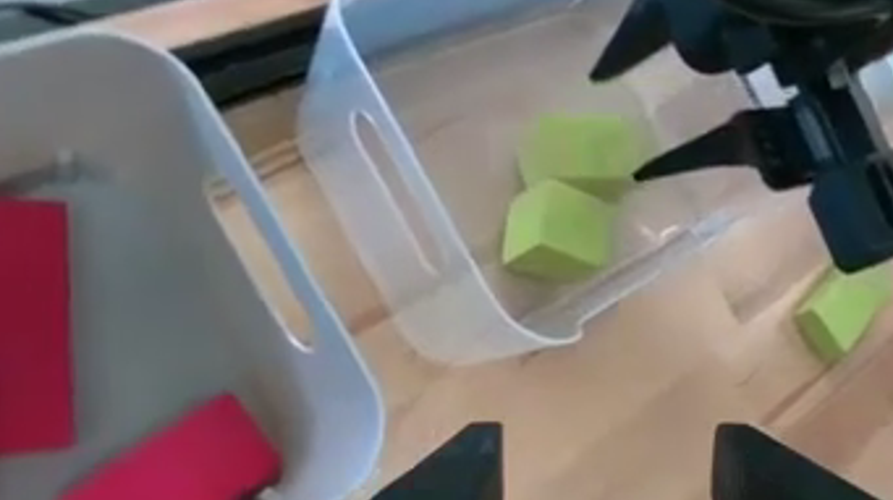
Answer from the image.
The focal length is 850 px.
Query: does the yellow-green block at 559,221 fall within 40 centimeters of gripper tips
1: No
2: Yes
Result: 2
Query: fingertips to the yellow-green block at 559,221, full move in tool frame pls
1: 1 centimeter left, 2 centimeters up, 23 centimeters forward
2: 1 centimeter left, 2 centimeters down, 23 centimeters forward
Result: 2
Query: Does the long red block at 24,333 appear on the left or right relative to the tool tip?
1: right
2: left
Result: 2
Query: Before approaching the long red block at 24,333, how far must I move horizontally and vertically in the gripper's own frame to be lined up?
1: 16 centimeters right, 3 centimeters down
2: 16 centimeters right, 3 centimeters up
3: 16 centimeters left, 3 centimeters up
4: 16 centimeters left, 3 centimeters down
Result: 4
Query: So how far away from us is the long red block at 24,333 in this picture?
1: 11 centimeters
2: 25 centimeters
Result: 2
